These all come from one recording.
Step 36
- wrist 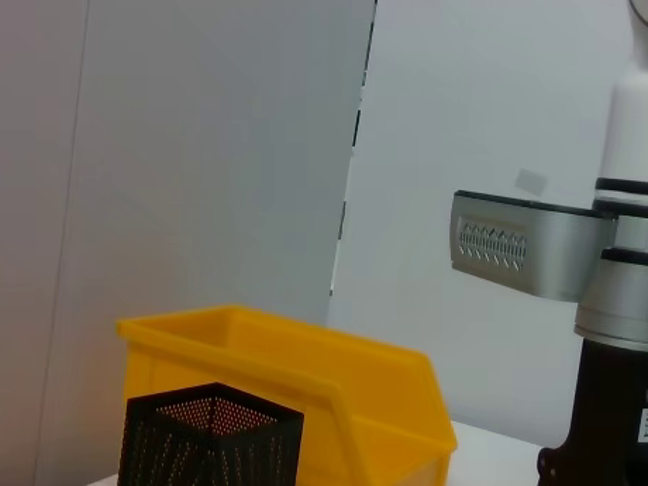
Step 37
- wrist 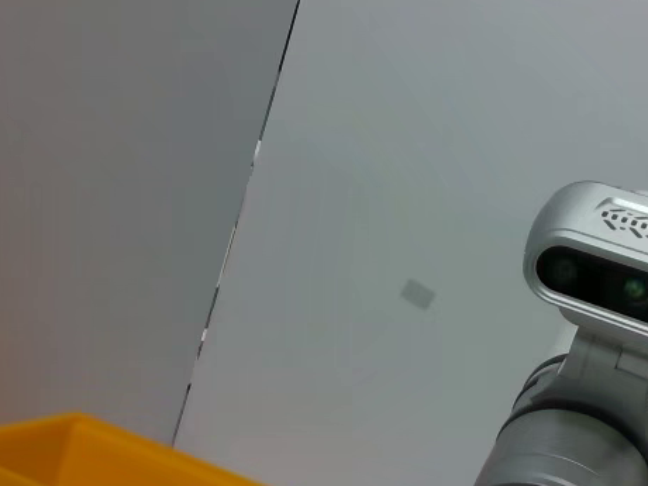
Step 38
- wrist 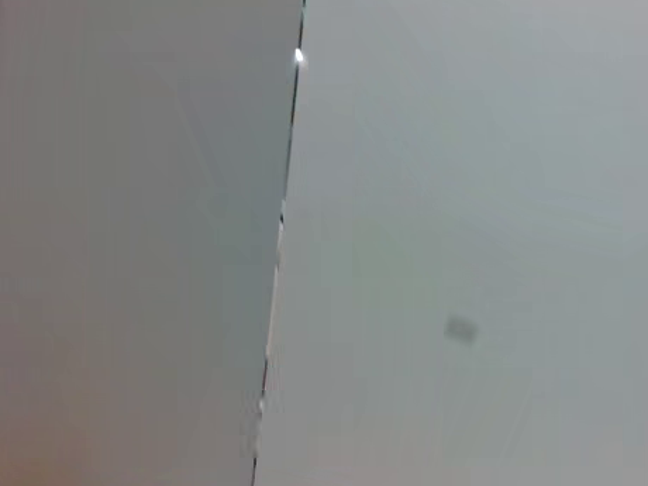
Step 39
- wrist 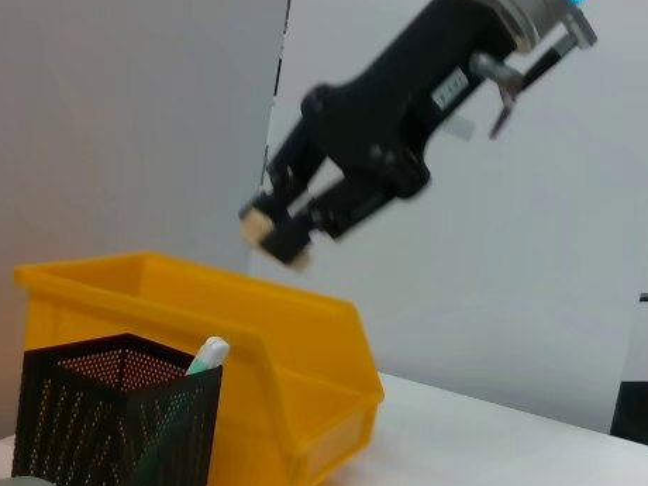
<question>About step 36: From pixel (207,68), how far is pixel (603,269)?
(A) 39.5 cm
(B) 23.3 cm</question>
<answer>(A) 39.5 cm</answer>
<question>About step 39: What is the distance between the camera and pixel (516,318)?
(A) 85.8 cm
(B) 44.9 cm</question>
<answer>(A) 85.8 cm</answer>
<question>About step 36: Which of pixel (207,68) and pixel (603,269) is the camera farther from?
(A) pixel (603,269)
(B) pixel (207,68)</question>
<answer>(B) pixel (207,68)</answer>
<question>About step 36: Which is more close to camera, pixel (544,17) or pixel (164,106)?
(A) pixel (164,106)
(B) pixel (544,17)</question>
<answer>(A) pixel (164,106)</answer>
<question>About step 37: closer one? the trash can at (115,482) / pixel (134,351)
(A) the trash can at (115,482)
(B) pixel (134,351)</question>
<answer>(A) the trash can at (115,482)</answer>
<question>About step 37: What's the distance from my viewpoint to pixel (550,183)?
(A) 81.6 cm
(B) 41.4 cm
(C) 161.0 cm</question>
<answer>(A) 81.6 cm</answer>
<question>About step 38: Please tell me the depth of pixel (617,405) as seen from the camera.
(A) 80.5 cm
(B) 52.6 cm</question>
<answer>(A) 80.5 cm</answer>
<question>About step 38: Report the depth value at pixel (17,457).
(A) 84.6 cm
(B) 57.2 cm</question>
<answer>(B) 57.2 cm</answer>
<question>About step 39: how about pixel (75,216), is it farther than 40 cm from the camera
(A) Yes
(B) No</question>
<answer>(A) Yes</answer>
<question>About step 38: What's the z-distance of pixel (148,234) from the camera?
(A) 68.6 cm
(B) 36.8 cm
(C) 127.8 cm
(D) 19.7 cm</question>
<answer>(A) 68.6 cm</answer>
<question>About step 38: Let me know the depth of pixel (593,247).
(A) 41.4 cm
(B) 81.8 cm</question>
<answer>(B) 81.8 cm</answer>
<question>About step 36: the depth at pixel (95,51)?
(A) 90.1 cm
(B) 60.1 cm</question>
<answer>(B) 60.1 cm</answer>
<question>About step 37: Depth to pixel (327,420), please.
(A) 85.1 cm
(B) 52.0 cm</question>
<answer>(A) 85.1 cm</answer>
